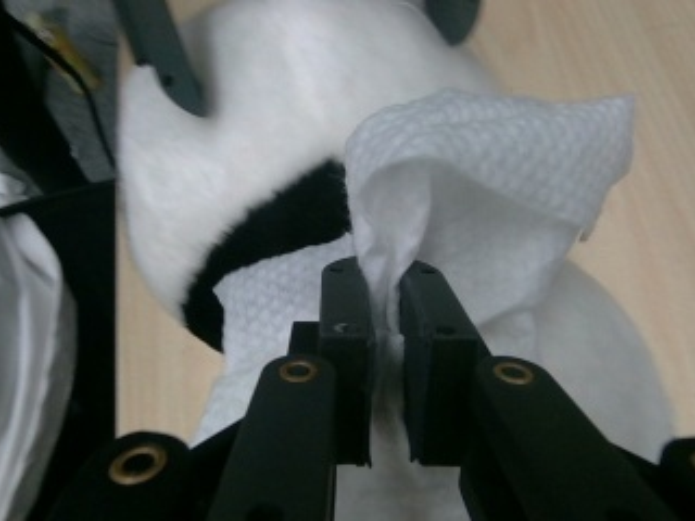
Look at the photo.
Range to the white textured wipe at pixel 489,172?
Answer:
3.9 in
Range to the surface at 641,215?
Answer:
9.4 in
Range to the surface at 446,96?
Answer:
4.4 in
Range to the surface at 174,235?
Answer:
5.5 in
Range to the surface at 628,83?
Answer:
10.6 in
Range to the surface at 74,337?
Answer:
12.6 in
